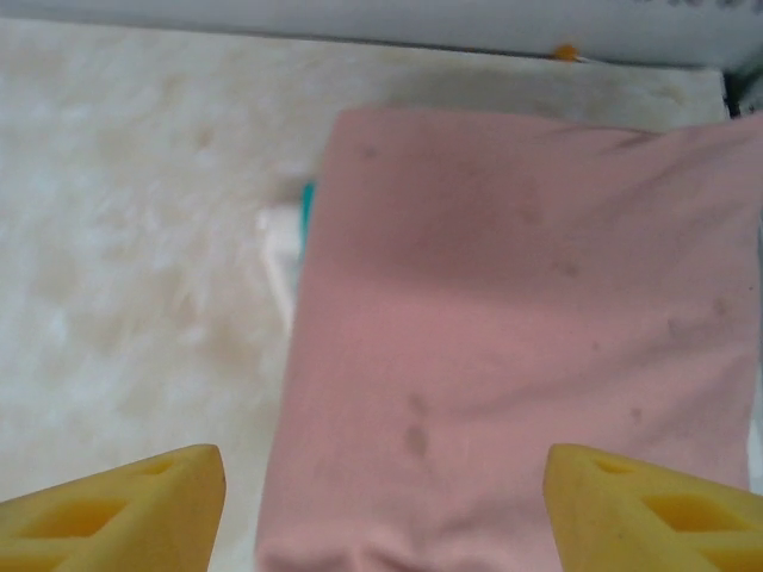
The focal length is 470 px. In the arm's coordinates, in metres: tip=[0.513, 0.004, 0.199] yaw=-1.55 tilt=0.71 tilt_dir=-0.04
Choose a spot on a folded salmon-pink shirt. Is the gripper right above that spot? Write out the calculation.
Folded salmon-pink shirt: pixel (513, 322)
Where the gripper would land: (368, 440)
Error right in the image: about 0.062 m
Error up in the image: about 0.049 m
Image right, in the arm's axes = (cos(yaw), sin(yaw)) = (cos(-1.55), sin(-1.55)) = (0.021, -1.000)
Image up, in the arm's axes = (-sin(yaw), cos(yaw)) = (1.000, 0.021)
Move = error right * image right + error up * image up = 0.062 * (0.021, -1.000) + 0.049 * (1.000, 0.021) = (0.050, -0.061) m
Goal = tip + move = (0.513, 0.004) + (0.050, -0.061) = (0.563, -0.057) m
Distance to move = sqrt(0.050^2 + (-0.061)^2) = 0.079 m
Lined up (within 0.02 m)? 0.079 >= 0.02, so no
